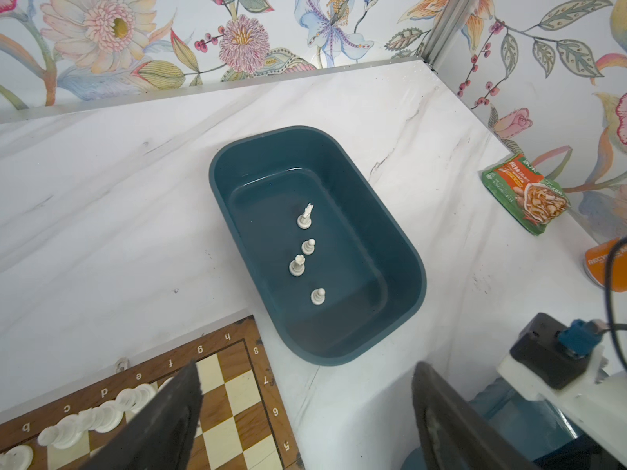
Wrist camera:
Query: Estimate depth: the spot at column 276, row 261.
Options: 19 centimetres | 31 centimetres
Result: 31 centimetres
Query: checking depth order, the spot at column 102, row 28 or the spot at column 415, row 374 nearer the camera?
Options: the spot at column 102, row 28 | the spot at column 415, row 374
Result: the spot at column 415, row 374
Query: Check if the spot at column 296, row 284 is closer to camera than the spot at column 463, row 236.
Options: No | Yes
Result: Yes
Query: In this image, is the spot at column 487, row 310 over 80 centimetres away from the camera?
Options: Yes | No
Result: No
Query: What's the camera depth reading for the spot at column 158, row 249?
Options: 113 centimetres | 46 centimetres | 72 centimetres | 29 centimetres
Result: 29 centimetres
